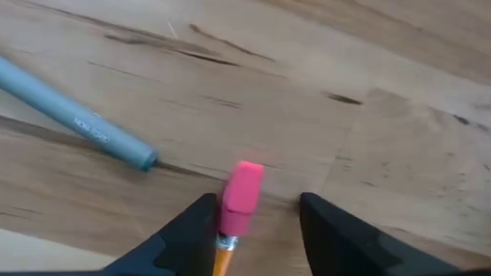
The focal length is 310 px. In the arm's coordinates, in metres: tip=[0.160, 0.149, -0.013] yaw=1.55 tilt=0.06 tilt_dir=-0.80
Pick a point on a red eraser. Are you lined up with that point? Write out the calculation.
Red eraser: at (241, 193)
Spot straight below the gripper: (263, 205)
Error right in the image ≈ -0.007 m
Error up in the image ≈ 0.008 m
Image right, in the arm's axes = (cos(yaw), sin(yaw)) = (cos(1.55), sin(1.55)) = (0.021, 1.000)
Image up, in the arm's axes = (-sin(yaw), cos(yaw)) = (-1.000, 0.021)
Move = error right * image right + error up * image up = -0.007 * (0.021, 1.000) + 0.008 * (-1.000, 0.021) = (-0.008, -0.007) m
Target = tip + move = (0.160, 0.149) + (-0.008, -0.007) = (0.152, 0.142) m
Distance to move = sqrt((-0.008)^2 + (-0.007)^2) = 0.011 m
Lined up (within 0.02 m)? 0.011 < 0.02, so yes
